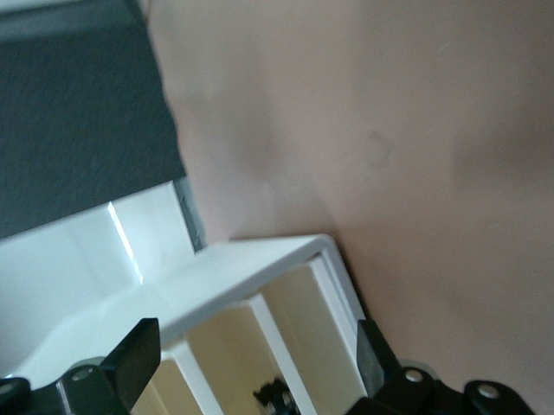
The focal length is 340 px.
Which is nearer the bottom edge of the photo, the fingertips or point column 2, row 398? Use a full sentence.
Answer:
Point column 2, row 398 is nearer the bottom of the photo than the fingertips.
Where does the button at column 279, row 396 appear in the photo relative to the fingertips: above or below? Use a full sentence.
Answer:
The button at column 279, row 396 appears below the fingertips in the photo.
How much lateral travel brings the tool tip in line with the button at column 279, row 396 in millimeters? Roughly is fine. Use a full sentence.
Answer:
Centering the tool tip on the button at column 279, row 396 calls for a sideways translation of 10 mm right.
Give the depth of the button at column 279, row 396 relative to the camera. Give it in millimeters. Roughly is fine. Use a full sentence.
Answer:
Along the camera's viewing axis, the button at column 279, row 396 is 313 mm out.
